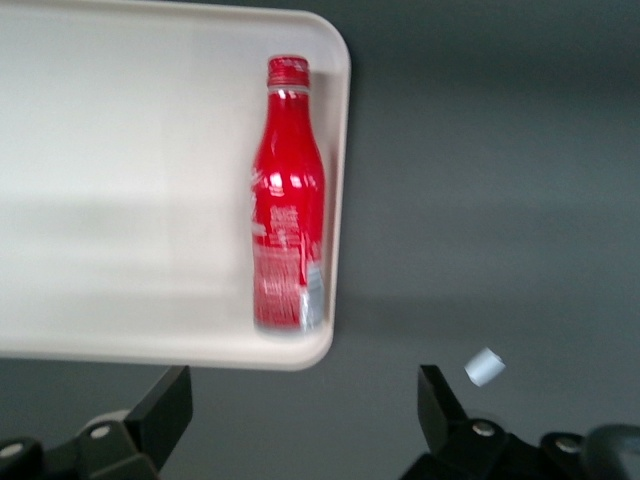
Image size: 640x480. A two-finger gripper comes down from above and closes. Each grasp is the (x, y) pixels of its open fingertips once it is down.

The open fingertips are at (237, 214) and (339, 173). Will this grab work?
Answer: Yes

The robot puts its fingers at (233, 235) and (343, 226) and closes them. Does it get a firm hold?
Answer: Yes

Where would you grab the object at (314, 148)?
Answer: [[239, 198], [338, 200]]

